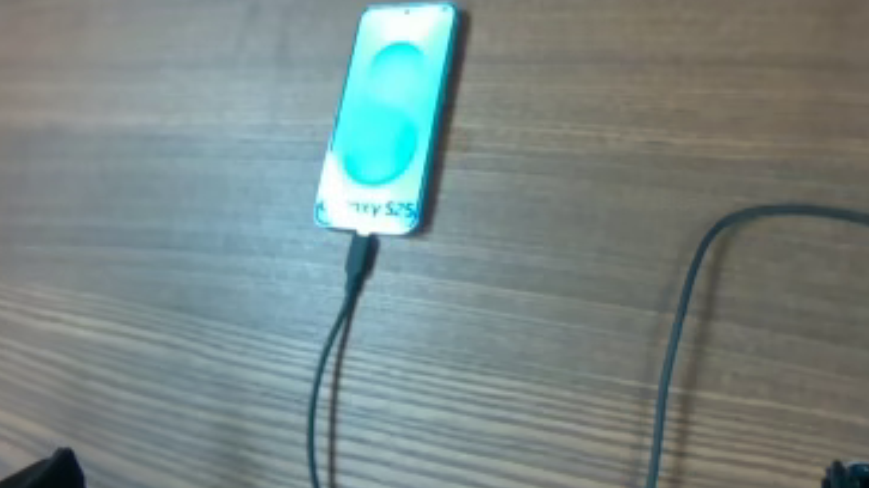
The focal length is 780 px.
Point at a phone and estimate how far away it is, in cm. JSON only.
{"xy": [374, 183], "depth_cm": 45.5}
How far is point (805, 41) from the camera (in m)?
0.40
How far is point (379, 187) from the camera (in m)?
0.45
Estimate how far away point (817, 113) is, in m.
0.38
